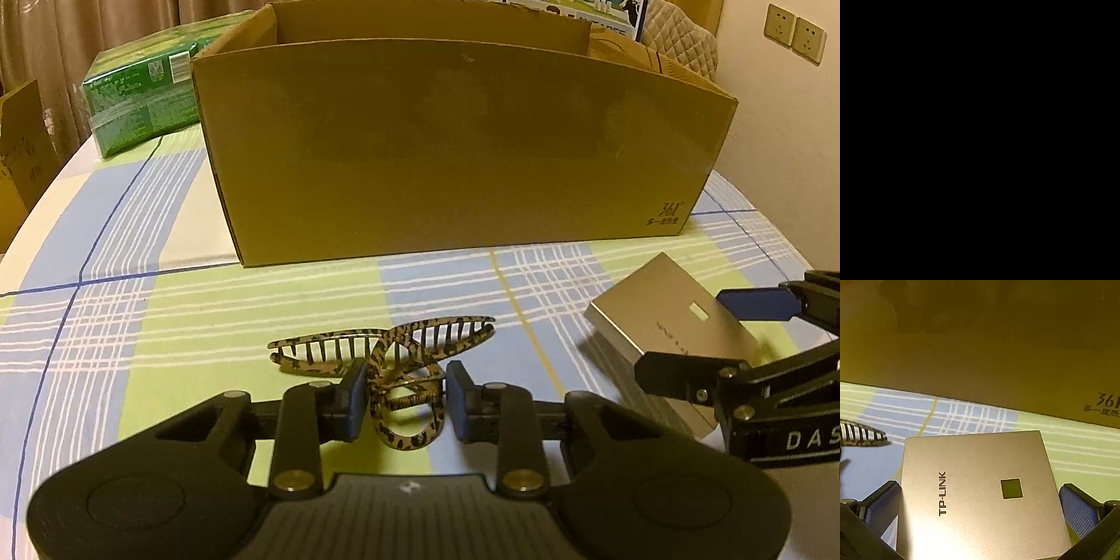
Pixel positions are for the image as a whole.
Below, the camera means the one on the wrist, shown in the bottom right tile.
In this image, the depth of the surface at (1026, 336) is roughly 19.0 centimeters.
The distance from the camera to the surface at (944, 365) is 23.3 centimeters.
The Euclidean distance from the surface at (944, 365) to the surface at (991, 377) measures 4.0 centimeters.
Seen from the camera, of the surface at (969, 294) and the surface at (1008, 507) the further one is the surface at (969, 294).
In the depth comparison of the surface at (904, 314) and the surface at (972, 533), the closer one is the surface at (972, 533).
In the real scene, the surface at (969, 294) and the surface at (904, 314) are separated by 5.8 centimeters, point to point.
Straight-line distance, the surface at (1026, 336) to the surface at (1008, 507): 11.6 centimeters.
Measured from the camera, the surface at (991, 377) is 22.7 centimeters away.
